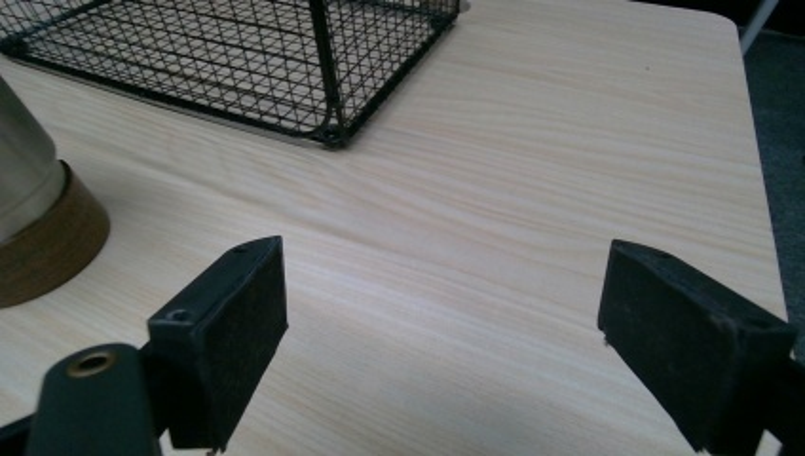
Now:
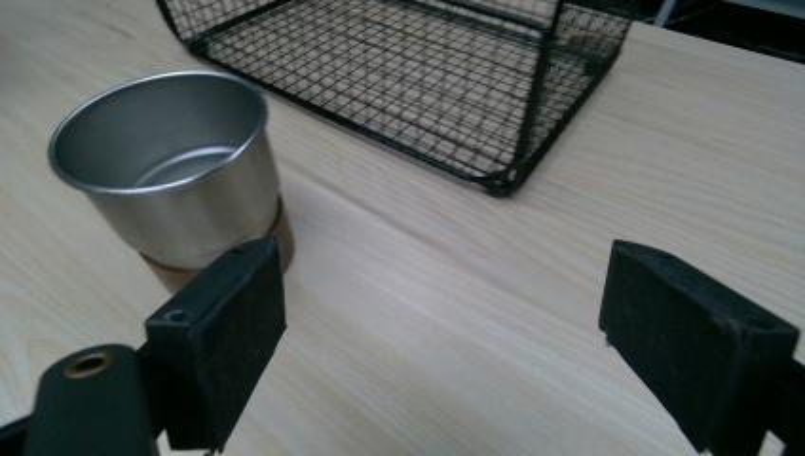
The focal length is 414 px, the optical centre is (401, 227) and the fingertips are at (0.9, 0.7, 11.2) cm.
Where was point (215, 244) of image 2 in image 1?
out of view
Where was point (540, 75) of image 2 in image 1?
[319, 21]
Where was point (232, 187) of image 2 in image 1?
out of view
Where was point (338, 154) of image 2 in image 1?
[169, 134]
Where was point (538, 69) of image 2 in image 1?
[316, 16]
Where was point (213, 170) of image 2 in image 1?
out of view
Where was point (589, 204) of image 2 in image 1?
[427, 143]
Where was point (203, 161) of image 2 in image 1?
out of view
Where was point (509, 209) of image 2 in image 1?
[345, 160]
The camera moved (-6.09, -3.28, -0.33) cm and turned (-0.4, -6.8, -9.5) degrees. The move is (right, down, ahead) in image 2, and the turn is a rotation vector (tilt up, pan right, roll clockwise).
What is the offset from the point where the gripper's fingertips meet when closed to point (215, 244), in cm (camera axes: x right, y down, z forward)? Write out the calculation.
Match in image 1: out of view, so can't triangulate
Depth ≈ 16.6 cm
Right of the camera = (x − centre x) × depth ÷ focal length = (215 − 401) × 16.6 ÷ 414 = -7.5 cm
Down from the camera = (y − centre y) × depth ÷ focal length = (244 − 227) × 16.6 ÷ 414 = 0.7 cm
From the fingertips = (right, down, depth) − fingertips = (-7.5, 0.7, 16.6) − (0.9, 0.7, 11.2) = (-8.4, 0.0, 5.4) cm
If I closed now, would that point be between the fingertips? no
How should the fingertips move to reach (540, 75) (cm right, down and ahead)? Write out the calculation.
Match in image 1: (319, 21)
Lens distortion: small
Without the rotation = (319, 21) rotated by (0.4, 6.8, 9.5) degrees = (404, 13)
Parallax in x = 404 − 540 = -136 px
Pixels from centre = 404 − 401 = 3 px
Depth = (focal length × move right − pixels from centre × move ahead) ÷ parallax = (414 × (-6.09) − 3 × (-0.33)) ÷ (-136) = (-2521.26 − (-0.99)) ÷ (-136) = -2520.27 ÷ (-136) = 18.5 cm
Right of the camera = (x − centre x) × depth ÷ focal length = (540 − 401) × 18.5 ÷ 414 = 6.2 cm
Down from the camera = (y − centre y) × depth ÷ focal length = (75 − 227) × 18.5 ÷ 414 = -6.8 cm
From the fingertips = (right, down, depth) − fingertips = (6.2, -6.8, 18.5) − (0.9, 0.7, 11.2) = (5.3, -7.5, 7.3) cm
If I closed now, would that point be between the fingertips? no
